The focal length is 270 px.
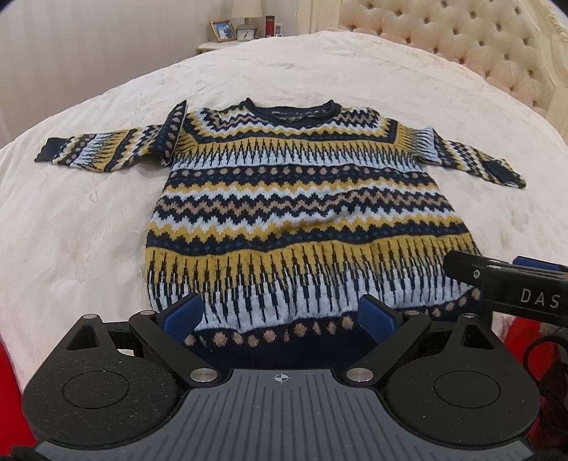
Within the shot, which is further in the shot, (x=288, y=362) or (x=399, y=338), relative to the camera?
(x=288, y=362)

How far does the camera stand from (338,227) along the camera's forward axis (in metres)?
0.29

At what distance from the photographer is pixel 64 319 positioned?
19.0cm

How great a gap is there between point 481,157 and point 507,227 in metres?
0.21

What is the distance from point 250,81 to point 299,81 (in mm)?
120

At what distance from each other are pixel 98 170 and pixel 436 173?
547mm

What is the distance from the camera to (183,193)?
29.4 cm

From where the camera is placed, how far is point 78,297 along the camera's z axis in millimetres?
209

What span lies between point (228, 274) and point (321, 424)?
8.02 inches

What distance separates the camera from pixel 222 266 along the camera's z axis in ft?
0.81

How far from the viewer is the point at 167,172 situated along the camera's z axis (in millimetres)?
329

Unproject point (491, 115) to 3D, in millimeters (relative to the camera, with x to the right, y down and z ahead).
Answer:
(726, -418, 613)

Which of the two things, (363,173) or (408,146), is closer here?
(363,173)

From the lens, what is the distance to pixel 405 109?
52.9 cm

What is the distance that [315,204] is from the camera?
308 millimetres

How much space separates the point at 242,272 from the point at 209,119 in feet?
1.06

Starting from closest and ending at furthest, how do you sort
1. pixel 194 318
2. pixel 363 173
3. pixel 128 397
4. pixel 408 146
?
1. pixel 128 397
2. pixel 194 318
3. pixel 363 173
4. pixel 408 146

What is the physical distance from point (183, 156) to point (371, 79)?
2.037ft

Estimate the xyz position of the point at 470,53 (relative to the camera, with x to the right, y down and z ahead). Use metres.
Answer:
(0.953, -0.920, 0.804)

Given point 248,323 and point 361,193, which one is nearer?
point 248,323

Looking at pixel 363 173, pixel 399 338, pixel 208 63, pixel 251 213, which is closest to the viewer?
pixel 399 338

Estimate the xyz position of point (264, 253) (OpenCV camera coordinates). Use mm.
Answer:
(-17, 17, 263)

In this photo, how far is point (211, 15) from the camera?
3.989 ft
